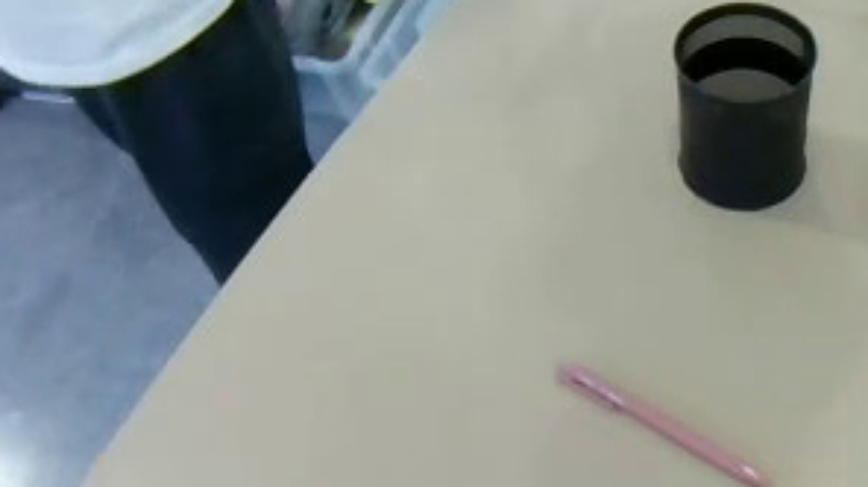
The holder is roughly 7.5 centimeters across.
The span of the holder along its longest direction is 12.7 centimeters.
